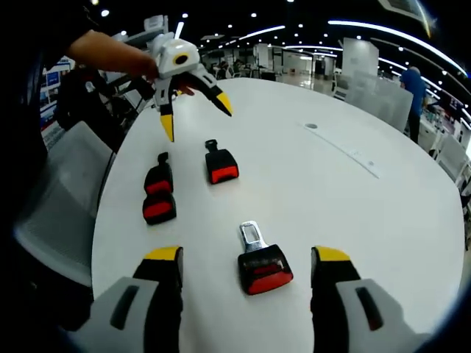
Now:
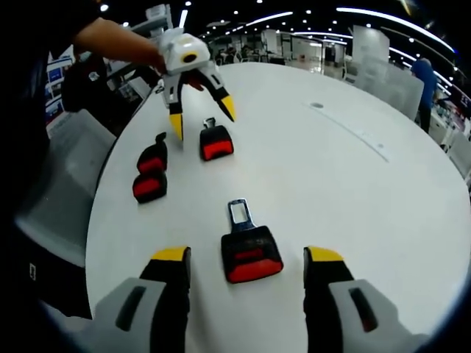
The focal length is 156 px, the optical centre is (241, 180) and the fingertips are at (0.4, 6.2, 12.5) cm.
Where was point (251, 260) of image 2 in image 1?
[265, 274]
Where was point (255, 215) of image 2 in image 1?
[263, 234]
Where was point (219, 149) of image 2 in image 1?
[226, 174]
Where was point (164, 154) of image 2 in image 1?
[169, 176]
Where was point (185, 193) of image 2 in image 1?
[196, 216]
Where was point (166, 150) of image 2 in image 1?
[171, 171]
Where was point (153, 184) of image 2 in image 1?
[164, 207]
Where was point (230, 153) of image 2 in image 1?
[236, 177]
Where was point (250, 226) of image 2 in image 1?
[262, 245]
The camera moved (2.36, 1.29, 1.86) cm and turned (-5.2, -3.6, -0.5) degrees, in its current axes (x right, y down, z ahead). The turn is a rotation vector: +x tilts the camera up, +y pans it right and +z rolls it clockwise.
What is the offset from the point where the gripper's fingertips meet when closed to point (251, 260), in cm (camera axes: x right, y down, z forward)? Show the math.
In image 1: (265, 274)
Lens distortion: too large to triangulate
Estimated depth ≈ 11.2 cm
Right of the camera ≈ 0.8 cm
Down from the camera ≈ 6.3 cm
From the fingertips = (right, down, depth) - fingertips = (0.8, 6.3, 11.2) - (0.4, 6.2, 12.5) = (0.4, 0.1, -1.3) cm
Would the fingertips close on that exact spot? yes
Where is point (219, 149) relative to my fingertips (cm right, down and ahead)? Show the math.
In image 1: (226, 174)
Lens distortion: small
With the camera's turn undone = (226, 174) rotated by (5.2, 3.6, 0.5) degrees = (236, 160)
Disparity in x = 236 - 219 = 17 px
Pixels from centre = 236 - 241 = -5 px
Depth = (focal length · move right - pixels from centre · move ahead) / disparity = (156 · 2.36 - (-5) · 1.86) / 17 = (368.16 - (-9.3)) / 17 = 377.46 / 17 = 22.2 cm
Right of the camera = (x - centre x) · depth / focal length = (219 - 241) · 22.2 / 156 = -3.1 cm
Down from the camera = (y - centre y) · depth / focal length = (149 - 180) · 22.2 / 156 = -4.4 cm
From the fingertips = (right, down, depth) - fingertips = (-3.1, -4.4, 22.2) - (0.4, 6.2, 12.5) = (-3.5, -10.6, 9.7) cm
Would the fingertips close on that exact spot? no
